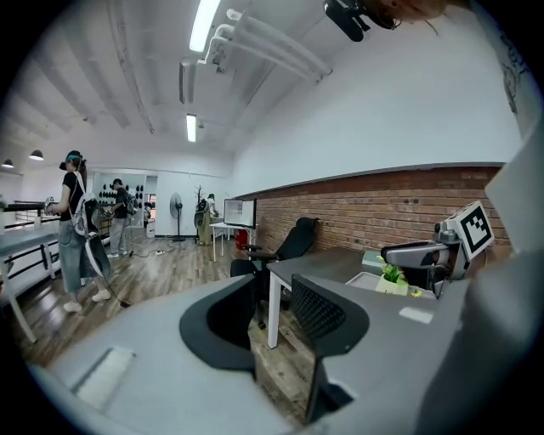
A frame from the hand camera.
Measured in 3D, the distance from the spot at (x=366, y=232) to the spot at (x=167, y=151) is 4.8 m.
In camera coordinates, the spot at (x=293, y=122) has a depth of 1.5 m.
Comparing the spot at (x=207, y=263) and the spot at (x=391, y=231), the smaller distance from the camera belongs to the spot at (x=391, y=231).
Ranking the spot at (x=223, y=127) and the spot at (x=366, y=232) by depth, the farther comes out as the spot at (x=223, y=127).
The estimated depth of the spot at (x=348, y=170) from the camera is 0.9 m.
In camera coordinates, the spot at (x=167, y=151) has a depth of 2.9 m.
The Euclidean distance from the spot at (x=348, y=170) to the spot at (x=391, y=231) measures 0.6 m.
